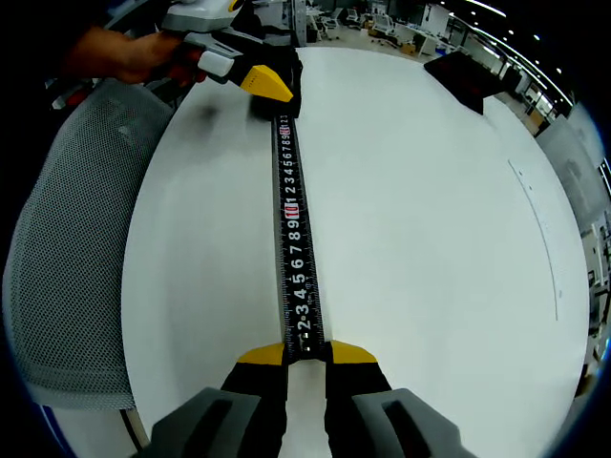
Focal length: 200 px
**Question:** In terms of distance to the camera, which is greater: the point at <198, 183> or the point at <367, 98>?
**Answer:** Farther: the point at <367, 98>

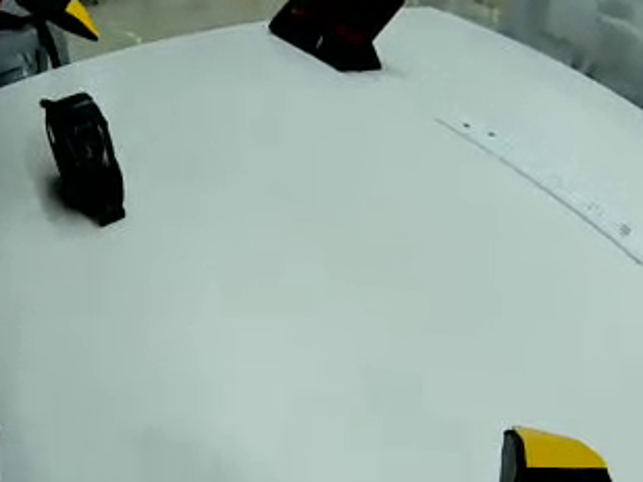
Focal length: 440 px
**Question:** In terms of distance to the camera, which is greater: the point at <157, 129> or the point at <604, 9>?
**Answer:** Farther: the point at <604, 9>

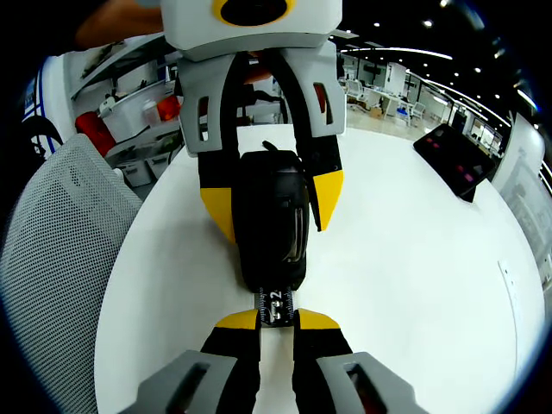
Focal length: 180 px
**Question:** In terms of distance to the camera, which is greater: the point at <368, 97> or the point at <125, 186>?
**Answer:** Farther: the point at <368, 97>

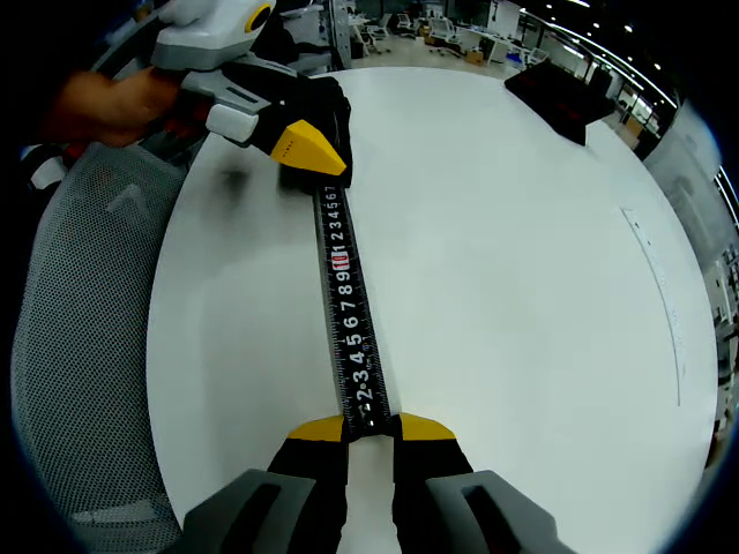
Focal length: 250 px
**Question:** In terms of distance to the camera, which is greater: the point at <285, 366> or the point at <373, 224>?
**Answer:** Farther: the point at <373, 224>

